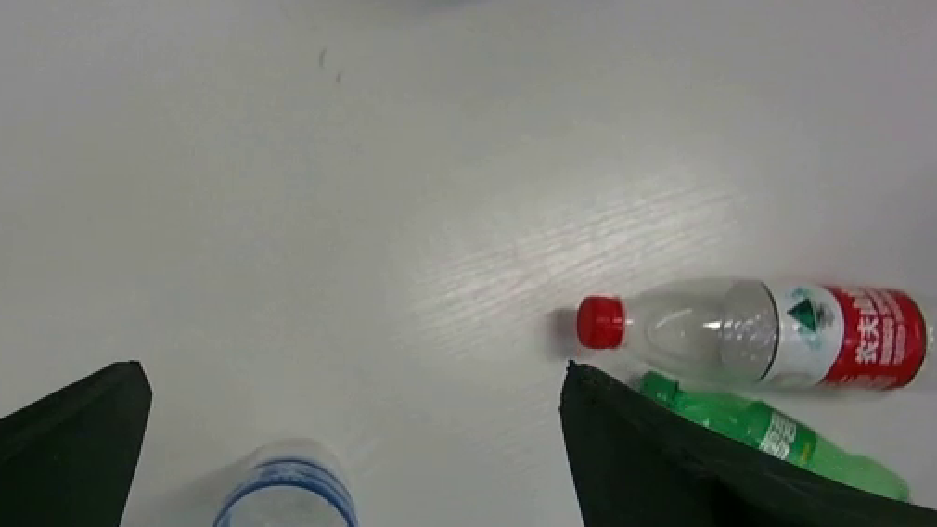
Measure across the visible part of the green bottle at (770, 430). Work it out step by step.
Physical span: about 15.9 cm
Opposite edges: (644, 375), (908, 490)
Span in the image = sqrt((908 - 644)^2 + (490 - 375)^2) = 288 px
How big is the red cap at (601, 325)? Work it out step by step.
Physical span: about 3.0 cm
Opposite edges: (601, 295), (601, 347)
Span in the image = 347 - 295 = 52 px
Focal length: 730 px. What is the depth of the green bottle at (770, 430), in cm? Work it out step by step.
Distance from the camera = focal length * physical span / span in the image = 730 * 15.9 / 288 = 40.3 cm
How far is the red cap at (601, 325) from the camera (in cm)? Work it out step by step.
Distance from the camera = focal length * physical span / span in the image = 730 * 3.0 / 52 = 42.1 cm
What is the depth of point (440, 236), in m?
0.462
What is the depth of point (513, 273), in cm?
46.2
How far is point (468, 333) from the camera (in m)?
0.456
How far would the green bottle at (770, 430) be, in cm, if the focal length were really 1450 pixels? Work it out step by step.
Distance from the camera = focal length * physical span / span in the image = 1450 * 15.9 / 288 = 80.1 cm
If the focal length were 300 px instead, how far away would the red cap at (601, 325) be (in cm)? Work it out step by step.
Distance from the camera = focal length * physical span / span in the image = 300 * 3.0 / 52 = 17.3 cm
